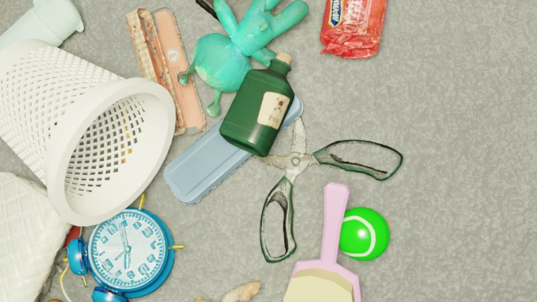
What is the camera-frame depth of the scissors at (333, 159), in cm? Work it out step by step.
Opposite edges: (265, 260), (401, 153)
True span across the line of sight ≈ 22.3 cm
Apparent span = √((401 − 265)² + (260 − 153)²) = 173 px
Focal length ≈ 710 px
Distance from the camera = focal length × true span ÷ apparent span = 710 × 22.3 ÷ 173 = 91.5 cm
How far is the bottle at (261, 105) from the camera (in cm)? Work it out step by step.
Opposite edges: (285, 54), (239, 148)
True span across the line of sight ≈ 13.3 cm
Apparent span = √((285 − 239)² + (148 − 54)²) = 105 px
Distance from the camera = focal length × true span ÷ apparent span = 710 × 13.3 ÷ 105 = 89.9 cm
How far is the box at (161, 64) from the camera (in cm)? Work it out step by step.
Opposite edges: (142, 7), (181, 135)
True span across the line of sight ≈ 18.2 cm
Apparent span = √((181 − 142)² + (135 − 7)²) = 134 px
Distance from the camera = focal length × true span ÷ apparent span = 710 × 18.2 ÷ 134 = 96.4 cm
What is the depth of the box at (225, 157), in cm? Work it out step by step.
Opposite edges: (176, 197), (296, 96)
True span across the line of sight ≈ 20.8 cm
Apparent span = √((296 − 176)² + (197 − 96)²) = 157 px
Distance from the camera = focal length × true span ÷ apparent span = 710 × 20.8 ÷ 157 = 94.1 cm
